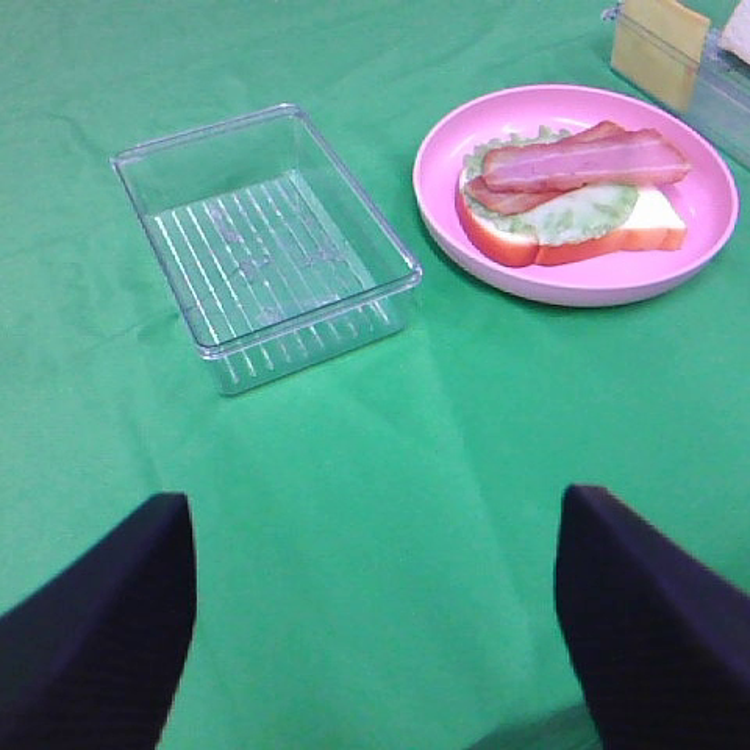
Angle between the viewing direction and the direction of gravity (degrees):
37 deg
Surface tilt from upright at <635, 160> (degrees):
82 deg
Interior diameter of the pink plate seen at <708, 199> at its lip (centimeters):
19.8 centimetres
